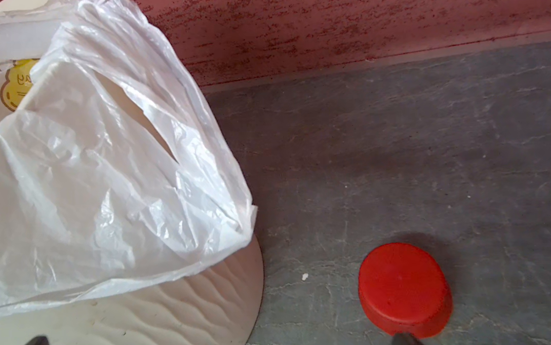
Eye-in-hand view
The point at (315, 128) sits 466 millimeters from the camera.
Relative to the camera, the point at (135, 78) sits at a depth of 137 millimeters.
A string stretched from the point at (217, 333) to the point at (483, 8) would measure 442 millimeters.
